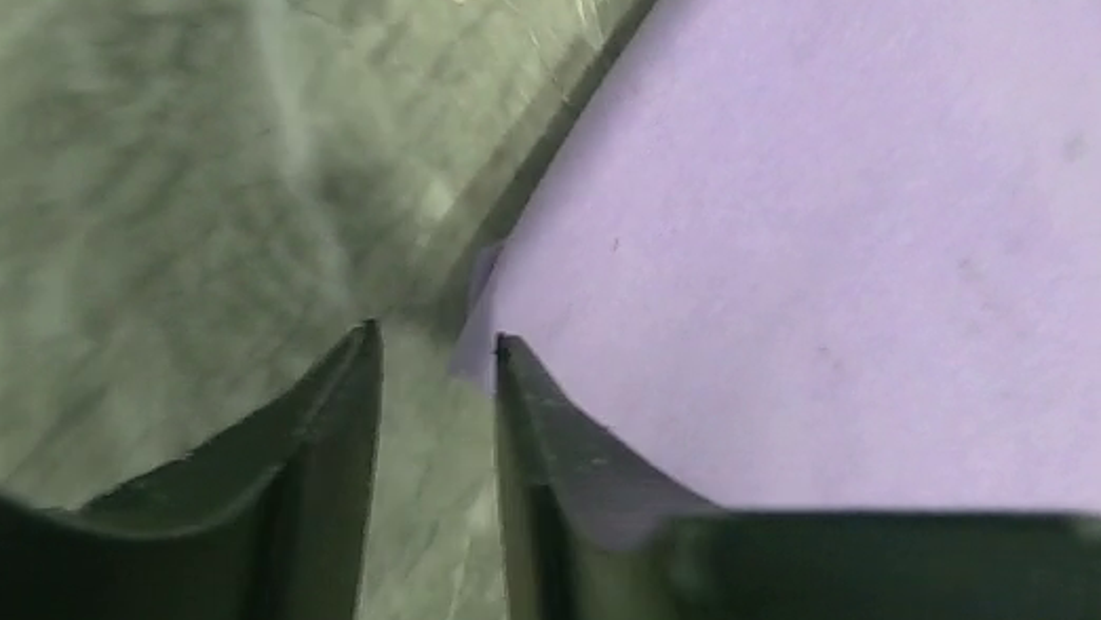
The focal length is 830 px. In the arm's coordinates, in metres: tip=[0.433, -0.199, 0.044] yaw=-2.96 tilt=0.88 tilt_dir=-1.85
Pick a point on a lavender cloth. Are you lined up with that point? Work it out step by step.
Lavender cloth: pixel (825, 256)
Where the gripper would land if it went straight down: (377, 321)
Offset right in the picture ≈ 0.121 m
Offset up in the picture ≈ 0.009 m
Picture right, in the arm's axes = (cos(yaw), sin(yaw)) = (cos(-2.96), sin(-2.96)) = (-0.984, -0.181)
Picture up, in the arm's axes = (-sin(yaw), cos(yaw)) = (0.181, -0.984)
Move = offset right * picture right + offset up * picture up = 0.121 * (-0.984, -0.181) + 0.009 * (0.181, -0.984) = (-0.117, -0.031) m
Goal = tip + move = (0.433, -0.199) + (-0.117, -0.031) = (0.316, -0.230) m
Length of the move = sqrt((-0.117)^2 + (-0.031)^2) = 0.121 m
Lined up (within 0.02 m)? 0.121 >= 0.02, so no
